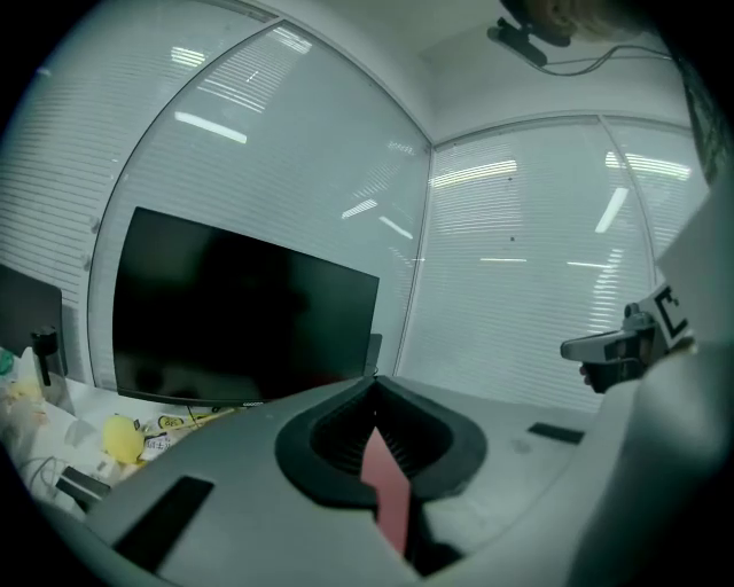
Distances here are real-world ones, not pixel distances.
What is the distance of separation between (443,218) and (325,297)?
33.83 inches

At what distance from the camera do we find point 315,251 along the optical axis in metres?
0.569

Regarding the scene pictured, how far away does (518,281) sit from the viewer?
60.6 centimetres

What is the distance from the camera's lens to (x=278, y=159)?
1.422ft

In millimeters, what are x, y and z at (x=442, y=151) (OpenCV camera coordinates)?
(518, -1011, 976)

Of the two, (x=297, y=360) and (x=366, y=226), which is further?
(x=366, y=226)

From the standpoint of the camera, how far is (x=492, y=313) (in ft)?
2.187

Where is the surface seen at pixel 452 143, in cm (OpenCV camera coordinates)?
(58.5, -105.6, 92.3)

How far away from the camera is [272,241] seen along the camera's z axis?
1.537ft

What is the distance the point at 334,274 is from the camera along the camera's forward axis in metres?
0.429

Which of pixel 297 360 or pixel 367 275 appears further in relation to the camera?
pixel 367 275

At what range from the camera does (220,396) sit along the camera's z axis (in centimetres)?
26.1

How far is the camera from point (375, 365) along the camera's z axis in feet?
2.514

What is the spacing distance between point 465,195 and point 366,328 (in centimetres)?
91.9

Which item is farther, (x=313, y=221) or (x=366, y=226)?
(x=366, y=226)

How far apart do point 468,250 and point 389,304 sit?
48.7cm

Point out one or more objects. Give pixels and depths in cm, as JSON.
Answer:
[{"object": "monitor", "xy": [241, 317], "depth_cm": 29.5}]

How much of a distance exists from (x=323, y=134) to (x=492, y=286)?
3.105 feet
